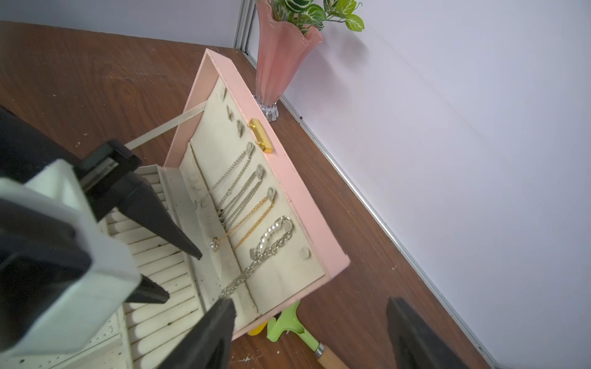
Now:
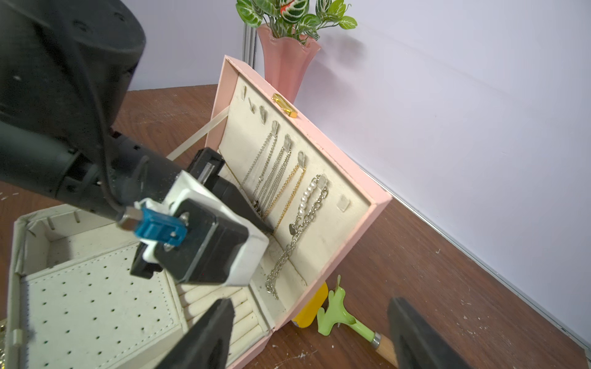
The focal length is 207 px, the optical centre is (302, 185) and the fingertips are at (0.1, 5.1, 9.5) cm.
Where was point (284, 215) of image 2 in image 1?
[247, 237]
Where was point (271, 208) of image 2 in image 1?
[235, 227]
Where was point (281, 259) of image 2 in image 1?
[238, 279]
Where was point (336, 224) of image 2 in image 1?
[294, 269]
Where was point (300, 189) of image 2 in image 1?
[265, 220]
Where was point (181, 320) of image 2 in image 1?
[121, 329]
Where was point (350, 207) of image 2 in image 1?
[309, 259]
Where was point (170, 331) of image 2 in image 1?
[108, 340]
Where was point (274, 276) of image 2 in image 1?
[228, 292]
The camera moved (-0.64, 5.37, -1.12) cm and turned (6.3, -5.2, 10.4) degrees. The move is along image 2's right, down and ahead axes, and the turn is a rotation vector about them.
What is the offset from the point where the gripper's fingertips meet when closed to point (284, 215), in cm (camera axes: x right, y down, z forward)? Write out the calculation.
Same point in image 1: (247, 237)
Lens distortion: small
Without the rotation = (247, 237) rotated by (-6.3, 5.2, -10.4) degrees = (277, 268)
Parallax in y = 268 - 215 = 53 px
Pixels from centre = 268 - 185 = 83 px
Depth = (focal length * move down - pixels from centre * move ahead) / parallax = (207 * 5.37 - 83 * (-1.12)) / 53 = (1111.59 - (-92.96)) / 53 = 1204.55 / 53 = 22.7 cm
Right of the camera: about -2.0 cm
Down from the camera: about 3.0 cm
Offset = (right, down, depth) - fingertips = (-2.0, 3.0, 22.7) - (0.1, 5.1, 9.5) = (-2.1, -2.1, 13.2) cm
Between the fingers? no
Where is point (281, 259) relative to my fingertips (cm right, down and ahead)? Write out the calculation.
Same point in image 1: (238, 279)
Lens distortion: small
Without the rotation = (238, 279) rotated by (-6.3, 5.2, -10.4) degrees = (275, 315)
Parallax in y = 315 - 259 = 56 px
Pixels from centre = 315 - 185 = 130 px
Depth = (focal length * move down - pixels from centre * move ahead) / parallax = (207 * 5.37 - 130 * (-1.12)) / 56 = (1111.59 - (-145.6)) / 56 = 1257.19 / 56 = 22.4 cm
Right of the camera: about -2.3 cm
Down from the camera: about 7.5 cm
Offset = (right, down, depth) - fingertips = (-2.3, 7.5, 22.4) - (0.1, 5.1, 9.5) = (-2.4, 2.4, 12.9) cm
Between the fingers? no
